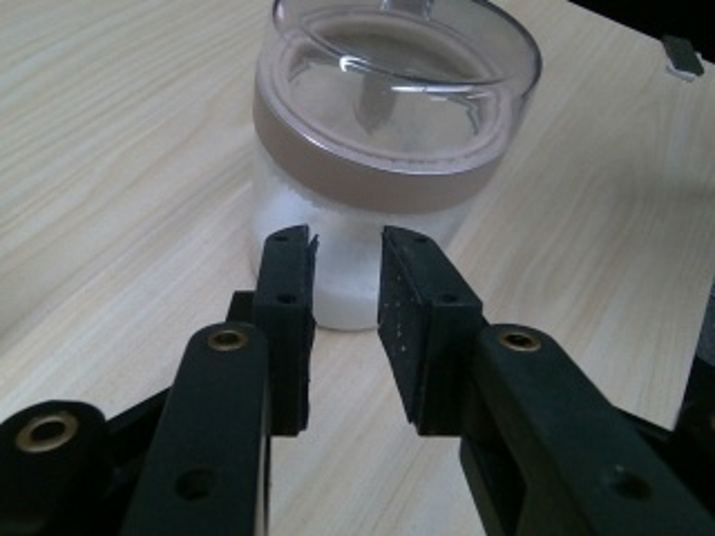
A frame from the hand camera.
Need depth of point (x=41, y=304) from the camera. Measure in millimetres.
About 179 millimetres from the camera.
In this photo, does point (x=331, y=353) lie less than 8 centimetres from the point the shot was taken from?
Nope.
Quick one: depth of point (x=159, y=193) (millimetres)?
Maybe 221 millimetres.
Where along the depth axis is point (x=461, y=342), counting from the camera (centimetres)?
Looks like 8.1 centimetres.
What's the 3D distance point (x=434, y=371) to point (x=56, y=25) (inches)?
It comes to 12.6 inches.
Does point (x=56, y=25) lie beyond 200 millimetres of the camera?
Yep.
